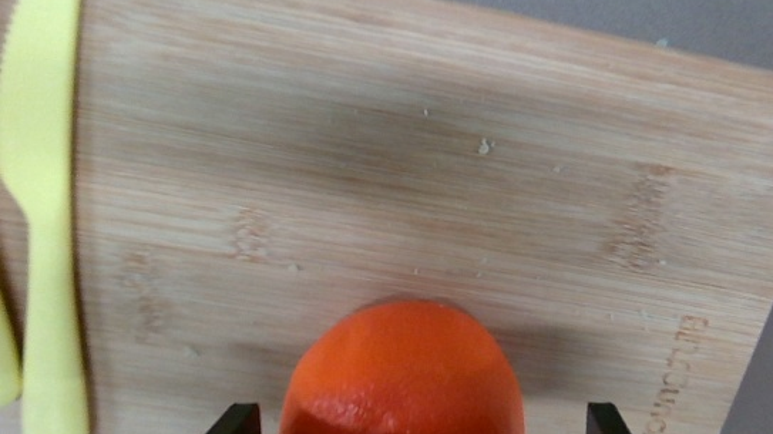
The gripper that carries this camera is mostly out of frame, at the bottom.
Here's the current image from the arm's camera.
Move the end effector until it points at the wooden cutting board seen at (x=308, y=147) — how far in each direction, sideways and vertical? A rough figure will do.
36 millimeters left, 80 millimeters up
remaining end effector advance to the wooden cutting board seen at (x=308, y=147)? A rough figure will do.
approximately 10 millimeters
how far the orange seen at (x=403, y=429) from gripper fingers
A rough figure will do.
approximately 27 millimeters
